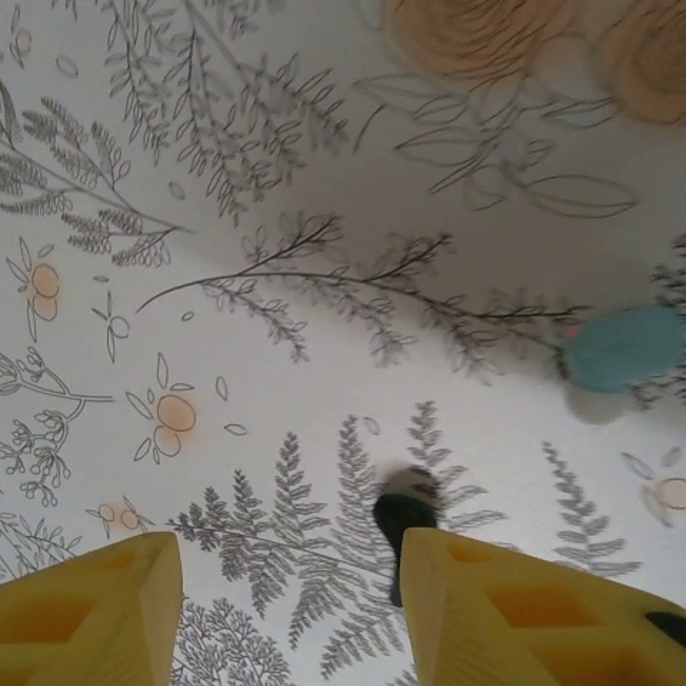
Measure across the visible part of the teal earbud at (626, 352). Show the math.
Actual size ≈ 1.5 cm
Opposite edges: (610, 313), (639, 383)
Size in the image = √((639 − 610)² + (383 − 313)²) = 76 px
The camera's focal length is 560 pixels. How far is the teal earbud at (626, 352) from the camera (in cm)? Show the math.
Depth = focal length × actual size ÷ size in the image = 560 × 1.5 ÷ 76 = 11.1 cm
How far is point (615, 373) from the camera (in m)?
0.11
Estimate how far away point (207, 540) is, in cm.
17.0
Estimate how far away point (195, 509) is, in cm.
17.0
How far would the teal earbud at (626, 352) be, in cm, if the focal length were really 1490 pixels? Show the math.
Depth = focal length × actual size ÷ size in the image = 1490 × 1.5 ÷ 76 = 29.4 cm
